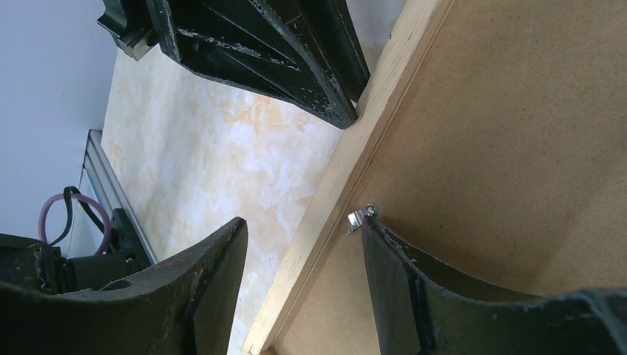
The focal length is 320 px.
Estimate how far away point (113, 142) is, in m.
0.46
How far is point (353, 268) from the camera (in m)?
0.16
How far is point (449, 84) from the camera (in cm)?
12.8
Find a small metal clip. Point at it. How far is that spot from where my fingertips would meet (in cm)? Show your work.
Where the fingertips would meet: pixel (305, 223), depth ≈ 14.9 cm
Small metal clip: pixel (369, 210), depth ≈ 15.2 cm
Ahead = object depth - fingertip depth = 15.2 - 14.9 = 0.3 cm
Right of the fingertips ≈ 3.0 cm
Down from the fingertips ≈ -0.6 cm
Total distance = sqrt(ahead^2 + right^2 + down^2) = sqrt(0.3^2 + 3.0^2 + (-0.6)^2) = 3.1 cm
